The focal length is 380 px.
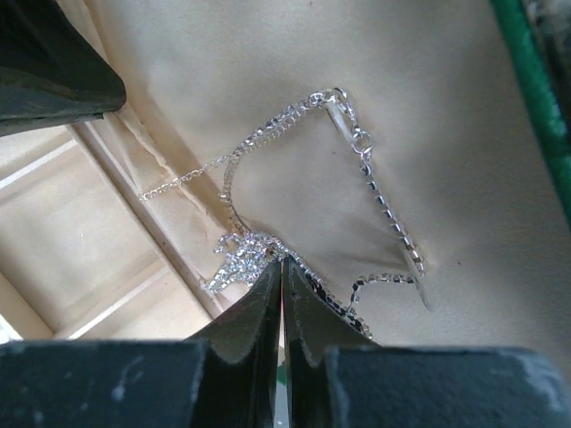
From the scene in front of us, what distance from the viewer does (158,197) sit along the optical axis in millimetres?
177

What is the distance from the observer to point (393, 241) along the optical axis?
0.120 m

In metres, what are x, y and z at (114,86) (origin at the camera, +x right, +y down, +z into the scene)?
(-0.062, -0.046, 0.137)

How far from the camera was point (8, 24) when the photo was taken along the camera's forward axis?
0.344ft

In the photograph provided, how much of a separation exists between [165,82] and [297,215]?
0.072 m

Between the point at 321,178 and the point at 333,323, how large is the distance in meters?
0.054

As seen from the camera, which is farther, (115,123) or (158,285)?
(158,285)

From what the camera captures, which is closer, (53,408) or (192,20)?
(53,408)

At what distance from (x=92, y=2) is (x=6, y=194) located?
0.111 m

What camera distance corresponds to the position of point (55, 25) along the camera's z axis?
12.3 cm

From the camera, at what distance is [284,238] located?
0.490 feet

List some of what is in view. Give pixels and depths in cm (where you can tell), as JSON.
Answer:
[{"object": "sparkling pendant", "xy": [231, 265], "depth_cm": 17.3}, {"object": "fine silver chain necklace", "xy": [372, 182]}]

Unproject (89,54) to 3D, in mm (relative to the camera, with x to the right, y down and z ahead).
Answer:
(-68, -55, 133)

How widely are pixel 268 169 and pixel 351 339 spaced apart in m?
0.078

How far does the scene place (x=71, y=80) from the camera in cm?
11.8

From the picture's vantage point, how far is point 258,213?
5.98 inches

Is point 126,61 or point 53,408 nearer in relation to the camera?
point 53,408

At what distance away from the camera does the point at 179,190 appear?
0.561 feet
